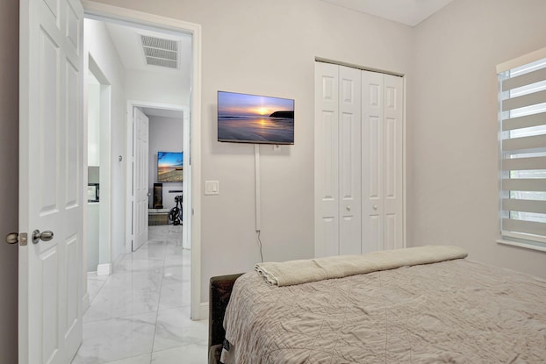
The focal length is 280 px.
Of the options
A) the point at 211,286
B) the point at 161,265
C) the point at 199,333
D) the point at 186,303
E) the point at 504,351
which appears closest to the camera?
the point at 504,351

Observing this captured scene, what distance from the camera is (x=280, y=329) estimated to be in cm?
91

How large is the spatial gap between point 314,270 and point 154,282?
257 cm

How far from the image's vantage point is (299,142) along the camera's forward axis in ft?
8.98

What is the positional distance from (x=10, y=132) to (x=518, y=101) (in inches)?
137

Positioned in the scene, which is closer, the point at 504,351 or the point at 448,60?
the point at 504,351

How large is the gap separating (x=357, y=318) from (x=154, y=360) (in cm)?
154

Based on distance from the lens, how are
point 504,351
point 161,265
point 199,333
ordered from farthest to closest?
point 161,265
point 199,333
point 504,351

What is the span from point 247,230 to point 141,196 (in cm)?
332

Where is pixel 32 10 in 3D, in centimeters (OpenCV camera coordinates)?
(-110, -78, 128)

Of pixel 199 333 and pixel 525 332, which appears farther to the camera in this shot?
pixel 199 333

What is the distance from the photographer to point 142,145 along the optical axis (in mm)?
5143

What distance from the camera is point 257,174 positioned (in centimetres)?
256

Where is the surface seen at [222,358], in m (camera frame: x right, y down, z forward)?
(-0.24, 0.83, 1.32)

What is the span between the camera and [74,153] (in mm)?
1854

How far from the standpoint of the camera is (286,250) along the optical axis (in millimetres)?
2685

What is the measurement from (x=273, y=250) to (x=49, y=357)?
5.50 feet

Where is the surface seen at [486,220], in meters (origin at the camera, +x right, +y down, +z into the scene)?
(1.95, 0.35, 2.53)

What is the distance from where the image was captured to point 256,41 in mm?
2567

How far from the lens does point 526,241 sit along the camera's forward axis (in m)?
2.26

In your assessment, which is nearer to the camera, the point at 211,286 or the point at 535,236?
the point at 211,286

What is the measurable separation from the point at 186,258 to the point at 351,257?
3.34 meters

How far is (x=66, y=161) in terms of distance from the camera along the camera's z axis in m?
1.71
